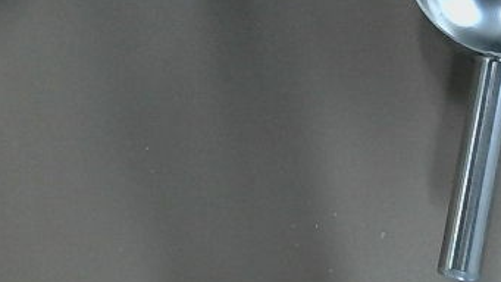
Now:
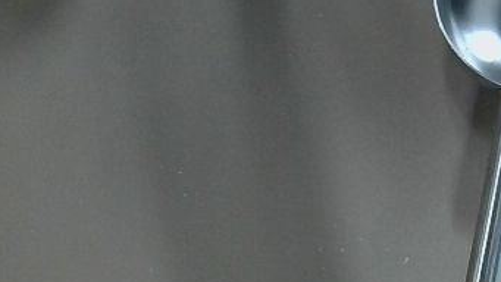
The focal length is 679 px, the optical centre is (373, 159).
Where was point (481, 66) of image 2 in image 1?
[455, 32]
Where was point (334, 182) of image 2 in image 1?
[307, 156]
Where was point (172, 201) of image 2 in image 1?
[140, 178]
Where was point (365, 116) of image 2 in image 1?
[337, 87]
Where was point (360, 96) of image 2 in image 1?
[333, 66]
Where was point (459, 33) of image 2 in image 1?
out of view
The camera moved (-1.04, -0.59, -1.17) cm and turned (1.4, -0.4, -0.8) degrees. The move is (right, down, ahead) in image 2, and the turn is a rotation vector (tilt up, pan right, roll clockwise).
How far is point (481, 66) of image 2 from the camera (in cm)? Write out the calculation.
Match in image 1: (455, 32)
Lens distortion: small
Corrected for the turn = (455, 32) rotated by (-1.4, 0.4, 0.8) degrees = (461, 50)
Disparity in x = 461 − 481 = -20 px
Pixels from centre = 461 − 373 = 88 px
Depth = (focal length × move right − pixels from centre × move ahead) / disparity = (679 × (-1.04) − 88 × (-1.17)) / (-20) = (-706.16 − (-102.96)) / (-20) = -603.2 / (-20) = 30.2 cm
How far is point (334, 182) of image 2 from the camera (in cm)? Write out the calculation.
Match in image 1: (307, 156)
Lens distortion: small
Corrected for the turn = (307, 156) rotated by (-1.4, 0.4, 0.8) degrees = (312, 172)
Disparity in x = 312 − 334 = -22 px
Pixels from centre = 312 − 373 = -61 px
Depth = (focal length × move right − pixels from centre × move ahead) / disparity = (679 × (-1.04) − (-61) × (-1.17)) / (-22) = (-706.16 − 71.37) / (-22) = -777.53 / (-22) = 35.3 cm
